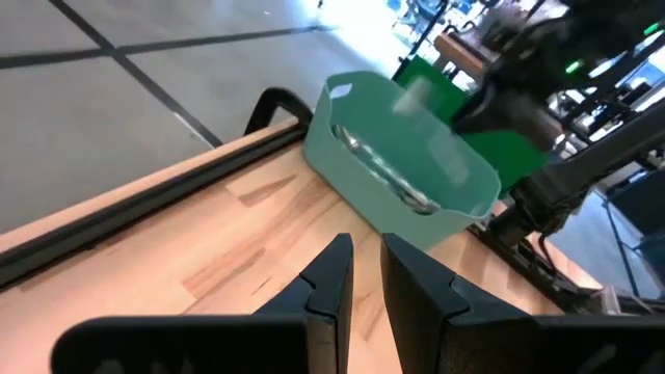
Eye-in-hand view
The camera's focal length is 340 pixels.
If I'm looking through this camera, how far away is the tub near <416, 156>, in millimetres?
572

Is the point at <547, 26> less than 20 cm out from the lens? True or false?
false

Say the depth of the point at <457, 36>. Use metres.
1.807

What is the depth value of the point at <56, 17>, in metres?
1.692

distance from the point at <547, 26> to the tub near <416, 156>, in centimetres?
26.9

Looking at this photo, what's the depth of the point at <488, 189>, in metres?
0.490

